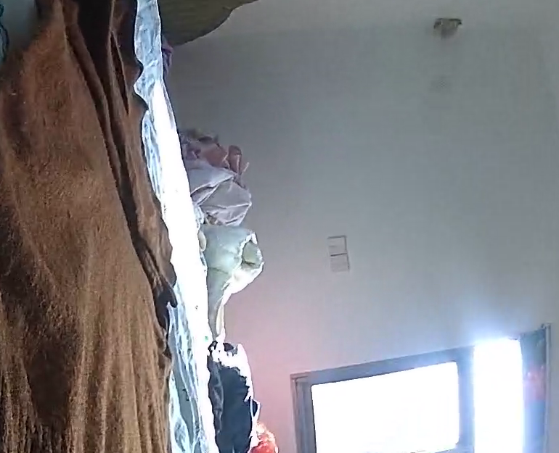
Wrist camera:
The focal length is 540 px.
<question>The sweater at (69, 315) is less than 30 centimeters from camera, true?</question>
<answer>Yes.</answer>
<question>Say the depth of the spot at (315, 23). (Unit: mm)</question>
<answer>2713 millimeters.</answer>
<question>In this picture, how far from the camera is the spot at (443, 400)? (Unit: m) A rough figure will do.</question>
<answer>2.72 meters.</answer>
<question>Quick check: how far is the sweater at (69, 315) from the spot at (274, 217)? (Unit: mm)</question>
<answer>2481 millimeters.</answer>
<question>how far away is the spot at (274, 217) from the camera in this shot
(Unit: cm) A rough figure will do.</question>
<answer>265 centimeters.</answer>
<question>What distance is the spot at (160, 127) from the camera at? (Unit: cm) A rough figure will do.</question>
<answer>87 centimeters.</answer>
